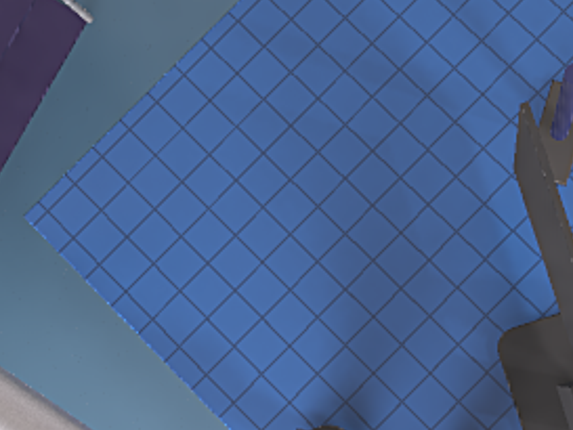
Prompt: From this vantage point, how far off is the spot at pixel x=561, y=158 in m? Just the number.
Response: 1.50

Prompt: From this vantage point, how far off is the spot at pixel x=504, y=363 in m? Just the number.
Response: 1.48

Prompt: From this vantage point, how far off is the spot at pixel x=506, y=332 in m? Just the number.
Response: 1.49

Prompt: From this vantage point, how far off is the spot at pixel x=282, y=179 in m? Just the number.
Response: 1.57

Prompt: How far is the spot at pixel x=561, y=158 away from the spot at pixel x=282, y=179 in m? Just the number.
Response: 0.35

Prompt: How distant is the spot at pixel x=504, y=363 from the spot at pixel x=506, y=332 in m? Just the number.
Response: 0.04

